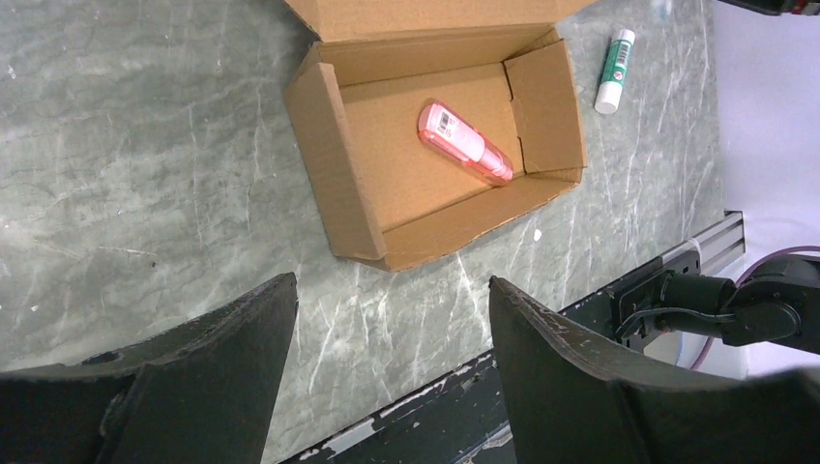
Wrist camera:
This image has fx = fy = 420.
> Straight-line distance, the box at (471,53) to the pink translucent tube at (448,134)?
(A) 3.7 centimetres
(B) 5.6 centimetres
B
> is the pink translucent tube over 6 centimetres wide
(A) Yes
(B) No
B
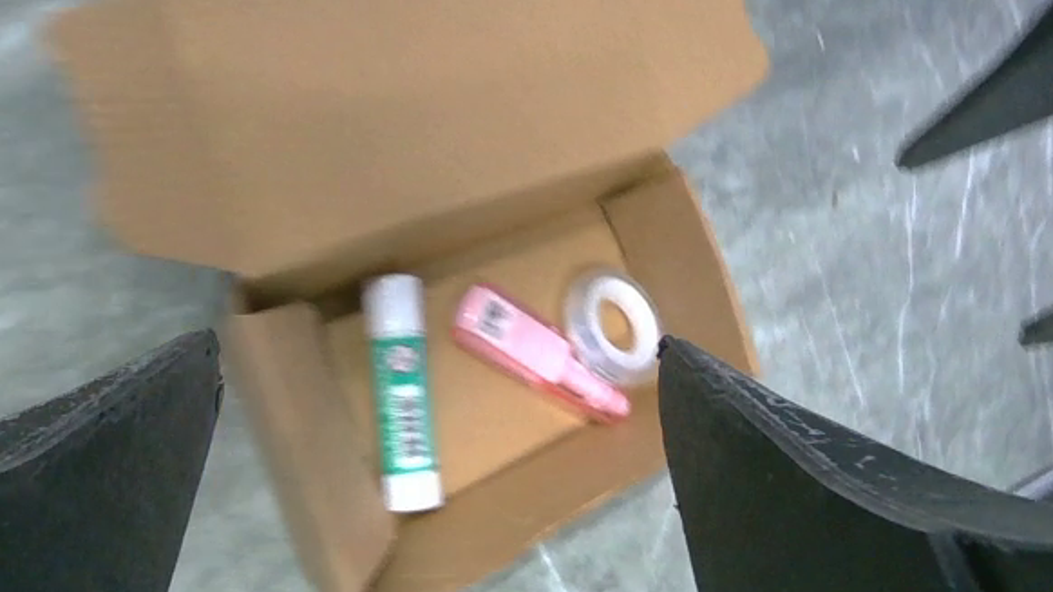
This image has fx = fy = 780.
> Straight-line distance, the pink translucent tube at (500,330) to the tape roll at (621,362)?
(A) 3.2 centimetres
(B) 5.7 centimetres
B
